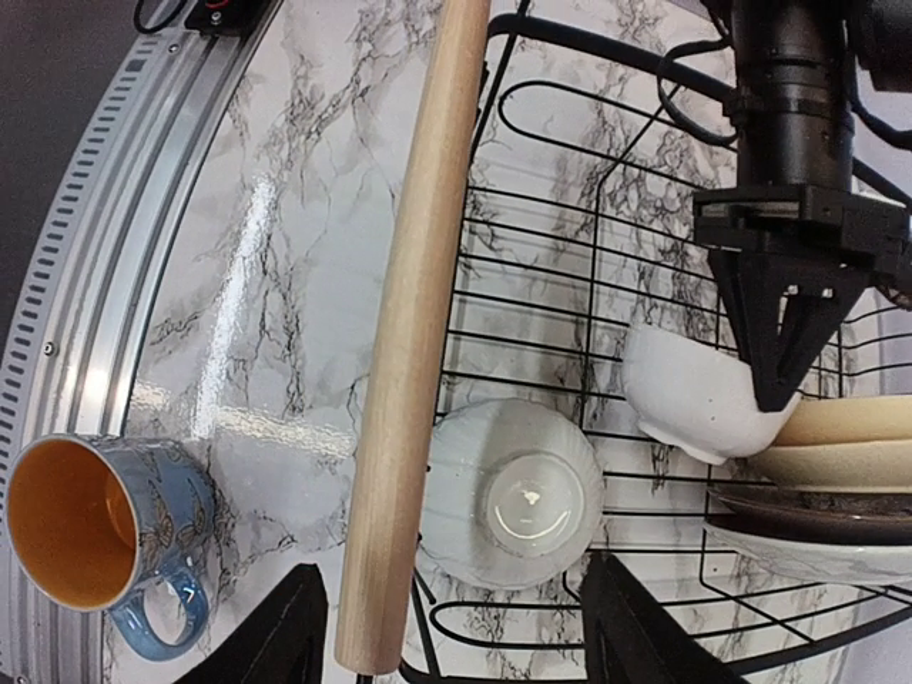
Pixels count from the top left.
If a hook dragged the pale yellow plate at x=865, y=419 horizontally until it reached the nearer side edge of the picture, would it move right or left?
right
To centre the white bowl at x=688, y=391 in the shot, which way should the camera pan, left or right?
right
